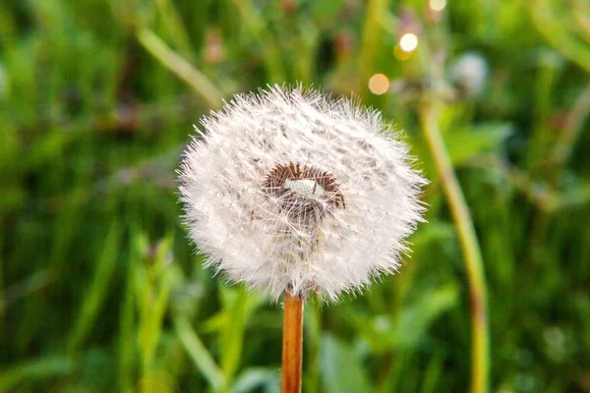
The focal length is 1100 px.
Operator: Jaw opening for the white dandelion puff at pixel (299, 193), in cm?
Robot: It measures about 4.5 centimeters.
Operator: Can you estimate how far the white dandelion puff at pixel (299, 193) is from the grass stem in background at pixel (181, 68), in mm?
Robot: About 160 millimeters, straight-line.
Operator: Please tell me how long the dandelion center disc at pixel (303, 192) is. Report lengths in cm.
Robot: Looks like 1.5 centimeters.
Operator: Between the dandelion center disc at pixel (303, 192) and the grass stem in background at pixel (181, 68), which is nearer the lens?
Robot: The dandelion center disc.
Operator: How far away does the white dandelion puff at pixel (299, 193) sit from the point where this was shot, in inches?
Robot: That's 7.6 inches.
